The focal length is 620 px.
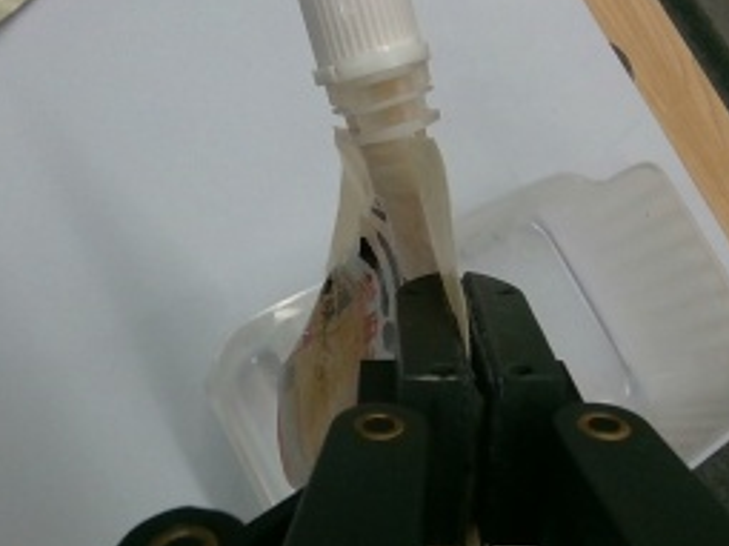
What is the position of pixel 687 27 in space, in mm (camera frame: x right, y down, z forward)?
(696, -529, 1302)

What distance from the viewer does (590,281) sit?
1.195 feet

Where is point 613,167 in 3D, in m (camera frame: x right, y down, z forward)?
(0.164, -0.069, 0.400)

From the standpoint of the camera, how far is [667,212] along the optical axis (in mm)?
301

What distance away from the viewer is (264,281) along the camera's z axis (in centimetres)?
33.0

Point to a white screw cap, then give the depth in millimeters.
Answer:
(364, 18), 91 millimeters

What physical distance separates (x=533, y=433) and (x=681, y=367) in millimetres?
298

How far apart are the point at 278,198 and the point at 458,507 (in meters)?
0.280

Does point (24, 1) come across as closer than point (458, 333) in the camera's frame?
No

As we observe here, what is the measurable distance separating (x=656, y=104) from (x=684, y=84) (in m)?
0.036

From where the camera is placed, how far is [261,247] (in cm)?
33.4

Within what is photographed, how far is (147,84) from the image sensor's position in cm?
34.5

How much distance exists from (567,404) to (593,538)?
19 mm

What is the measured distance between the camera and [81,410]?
295 mm

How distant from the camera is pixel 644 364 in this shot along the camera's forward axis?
35.2cm

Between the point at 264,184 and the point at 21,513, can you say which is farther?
the point at 264,184

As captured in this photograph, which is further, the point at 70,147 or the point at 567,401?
the point at 70,147

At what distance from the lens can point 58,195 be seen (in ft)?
1.046
